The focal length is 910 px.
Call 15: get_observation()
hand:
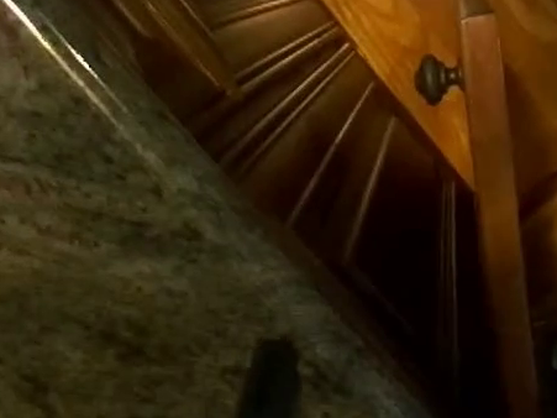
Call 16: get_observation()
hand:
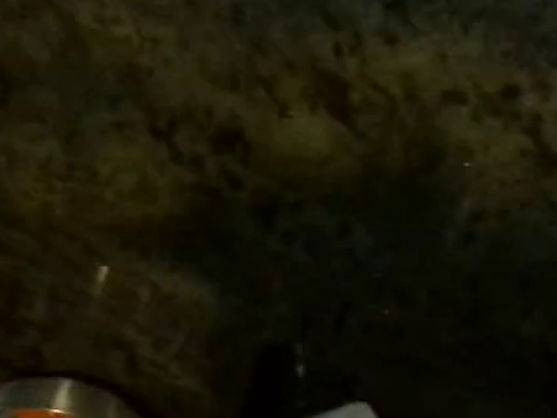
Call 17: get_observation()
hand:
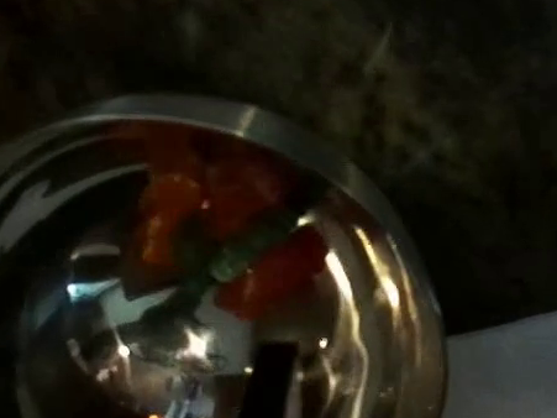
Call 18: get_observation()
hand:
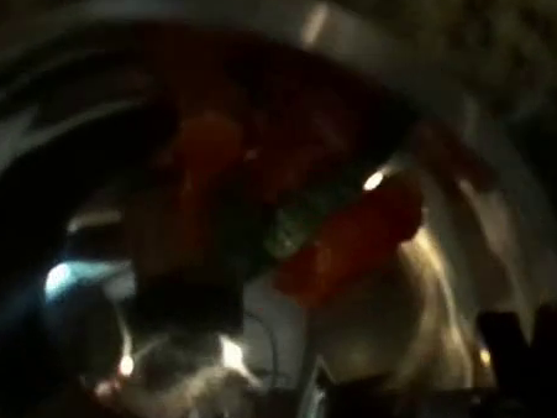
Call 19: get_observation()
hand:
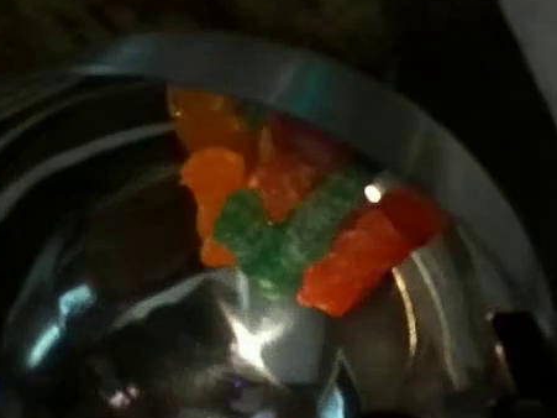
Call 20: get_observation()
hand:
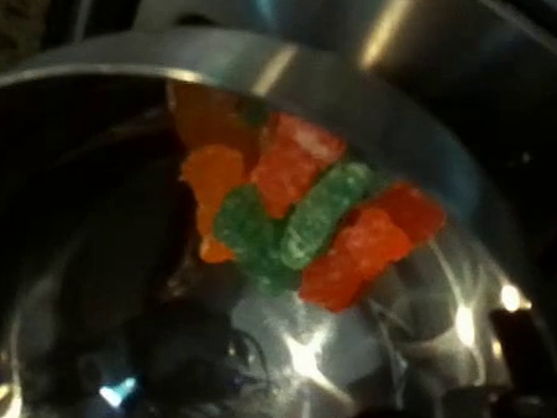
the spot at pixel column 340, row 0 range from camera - 18.3 centimeters
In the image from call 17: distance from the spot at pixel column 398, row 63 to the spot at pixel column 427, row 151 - 2.5 centimeters
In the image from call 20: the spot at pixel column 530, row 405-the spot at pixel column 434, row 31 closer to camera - The spot at pixel column 530, row 405
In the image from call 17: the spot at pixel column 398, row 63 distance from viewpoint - 23.0 centimeters
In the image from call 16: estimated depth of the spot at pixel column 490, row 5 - 38.0 centimeters
